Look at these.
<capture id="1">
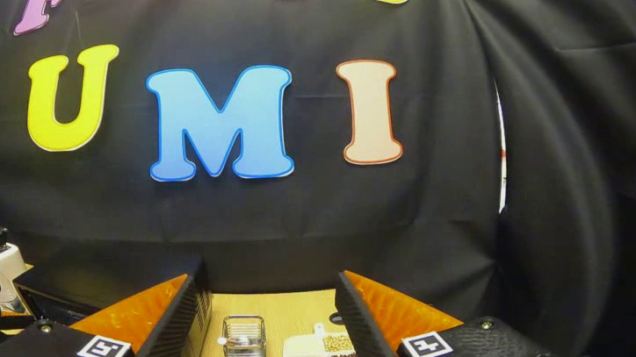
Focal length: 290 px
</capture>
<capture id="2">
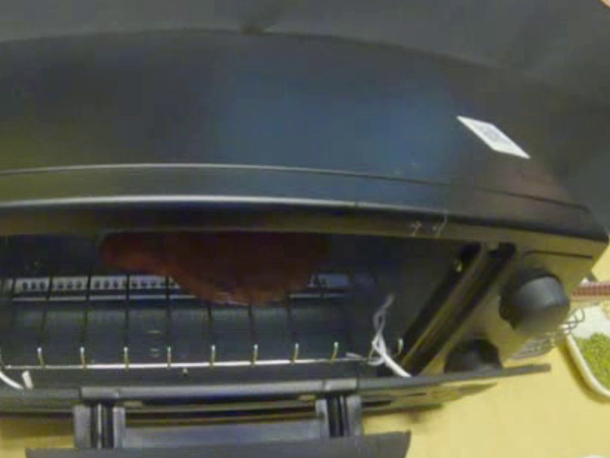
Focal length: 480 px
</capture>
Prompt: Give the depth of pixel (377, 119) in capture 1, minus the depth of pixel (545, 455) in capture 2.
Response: 16.3 in

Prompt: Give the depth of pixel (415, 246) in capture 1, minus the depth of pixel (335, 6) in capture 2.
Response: 10.5 in

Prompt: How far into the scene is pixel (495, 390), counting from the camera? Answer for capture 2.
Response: 12.9 in

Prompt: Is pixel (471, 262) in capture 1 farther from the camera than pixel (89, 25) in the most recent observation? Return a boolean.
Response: True

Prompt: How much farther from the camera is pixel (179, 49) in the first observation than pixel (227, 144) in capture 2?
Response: 15.0 in

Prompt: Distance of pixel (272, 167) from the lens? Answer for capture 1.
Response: 25.8 in

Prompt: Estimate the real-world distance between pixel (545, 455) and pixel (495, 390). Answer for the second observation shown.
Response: 2.8 in

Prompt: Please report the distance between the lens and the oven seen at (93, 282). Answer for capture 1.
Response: 21.7 in

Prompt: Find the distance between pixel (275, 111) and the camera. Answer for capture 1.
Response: 25.2 in

